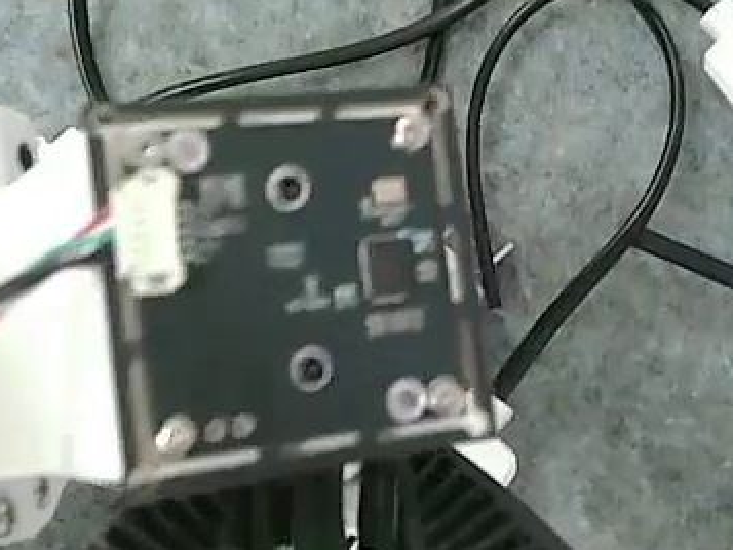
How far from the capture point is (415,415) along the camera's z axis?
107mm

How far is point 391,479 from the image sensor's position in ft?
0.381

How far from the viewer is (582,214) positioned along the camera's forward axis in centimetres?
25.3

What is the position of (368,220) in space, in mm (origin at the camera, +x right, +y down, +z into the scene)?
(0, -6, 105)

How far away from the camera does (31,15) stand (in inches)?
10.00

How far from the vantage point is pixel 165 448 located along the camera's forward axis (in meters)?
0.097

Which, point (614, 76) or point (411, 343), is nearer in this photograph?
point (411, 343)

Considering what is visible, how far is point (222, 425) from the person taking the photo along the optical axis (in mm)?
98

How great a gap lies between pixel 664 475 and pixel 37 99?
0.633 feet

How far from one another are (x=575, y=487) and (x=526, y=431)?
0.019m

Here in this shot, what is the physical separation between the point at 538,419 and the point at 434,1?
0.377 ft

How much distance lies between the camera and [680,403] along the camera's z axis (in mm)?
245

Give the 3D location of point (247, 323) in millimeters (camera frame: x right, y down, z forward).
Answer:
(-13, 5, 100)

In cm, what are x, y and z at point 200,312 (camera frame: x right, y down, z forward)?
(-1.8, 0.4, 10.0)

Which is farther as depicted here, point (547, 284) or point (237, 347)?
point (547, 284)

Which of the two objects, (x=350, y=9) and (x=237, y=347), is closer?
(x=237, y=347)

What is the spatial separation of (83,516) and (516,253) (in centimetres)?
13.1

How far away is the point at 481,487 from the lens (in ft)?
0.362

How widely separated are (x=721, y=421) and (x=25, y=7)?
0.709 feet

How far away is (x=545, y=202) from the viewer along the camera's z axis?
25.4 cm
